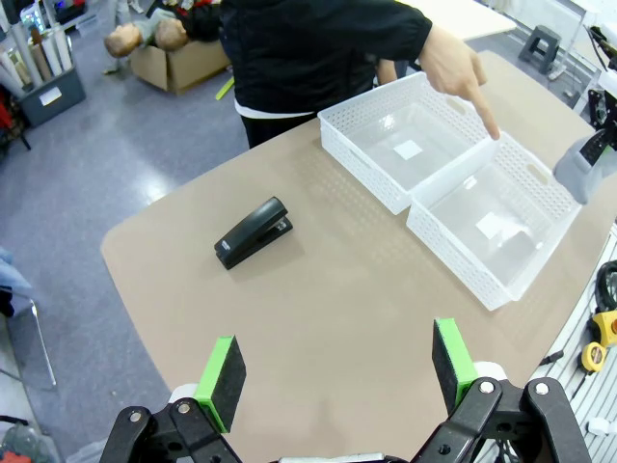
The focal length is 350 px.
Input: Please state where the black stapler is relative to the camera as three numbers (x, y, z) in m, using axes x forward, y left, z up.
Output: (0.478, 0.060, 0.017)
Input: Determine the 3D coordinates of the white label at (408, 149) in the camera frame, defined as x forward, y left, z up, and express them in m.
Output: (0.636, -0.187, 0.166)
